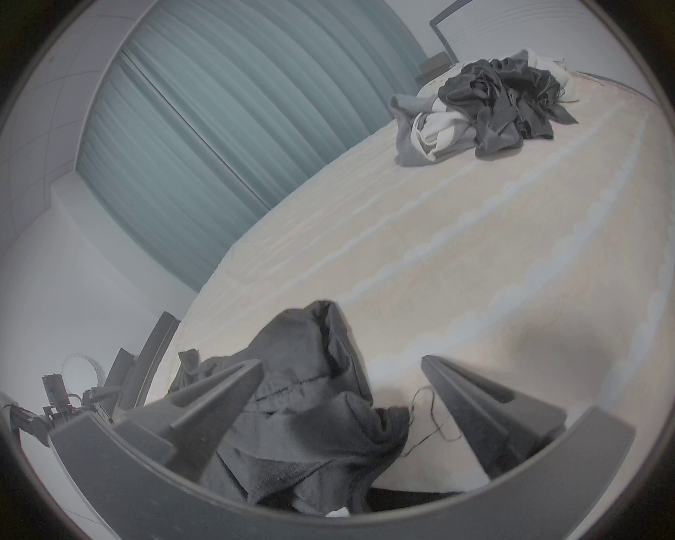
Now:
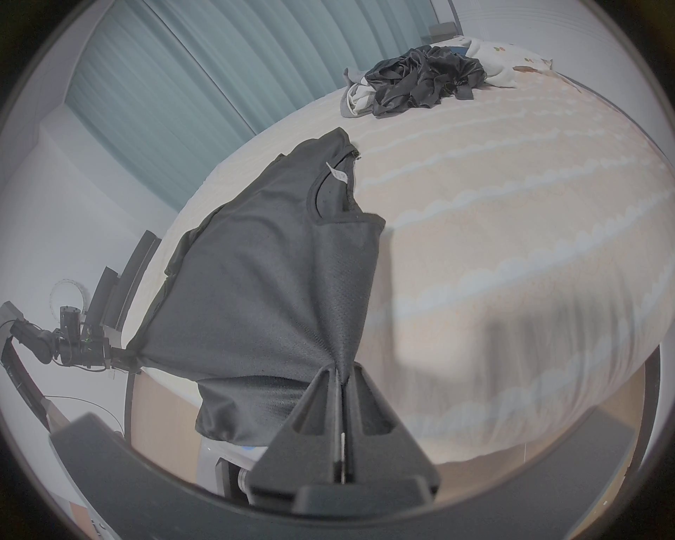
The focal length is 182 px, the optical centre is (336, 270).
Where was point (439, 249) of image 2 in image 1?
out of view
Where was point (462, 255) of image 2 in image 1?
out of view
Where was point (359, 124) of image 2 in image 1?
[461, 173]
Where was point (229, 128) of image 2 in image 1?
[241, 204]
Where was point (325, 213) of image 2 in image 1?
out of view
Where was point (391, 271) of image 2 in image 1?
out of view
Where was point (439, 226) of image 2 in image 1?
out of view
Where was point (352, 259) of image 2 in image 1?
out of view
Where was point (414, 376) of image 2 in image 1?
out of view
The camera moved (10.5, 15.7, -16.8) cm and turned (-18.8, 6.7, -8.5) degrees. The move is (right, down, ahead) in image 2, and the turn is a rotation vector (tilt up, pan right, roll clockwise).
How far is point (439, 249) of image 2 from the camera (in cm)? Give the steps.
Same point in image 1: out of view, so can't triangulate
Depth ≈ 12.9 cm
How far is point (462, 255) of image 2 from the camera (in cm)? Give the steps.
Same point in image 1: out of view, so can't triangulate
Depth ≈ 11.8 cm
